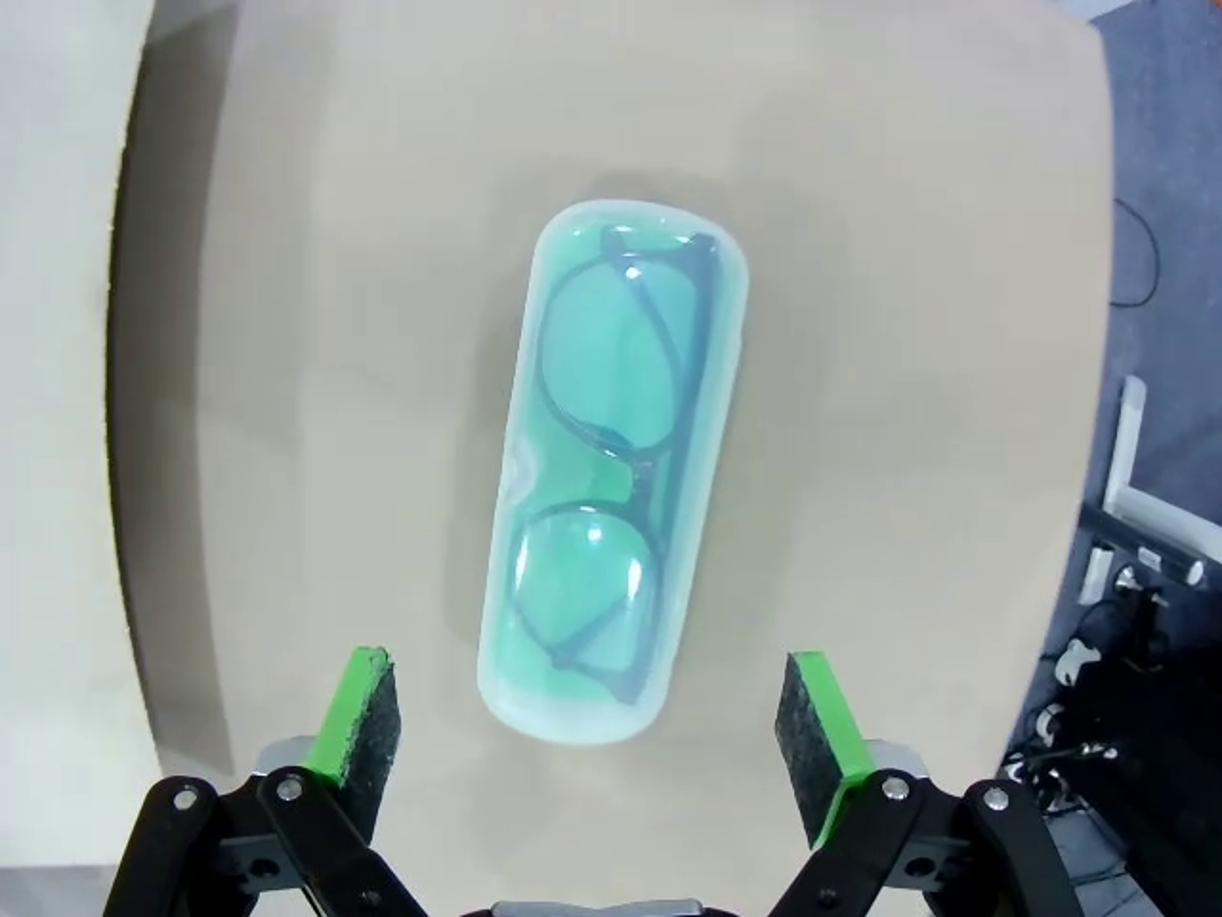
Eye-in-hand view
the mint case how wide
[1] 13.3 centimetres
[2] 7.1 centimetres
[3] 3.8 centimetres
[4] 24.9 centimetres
[2]
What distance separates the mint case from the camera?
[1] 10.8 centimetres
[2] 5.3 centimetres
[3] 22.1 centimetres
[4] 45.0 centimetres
[3]
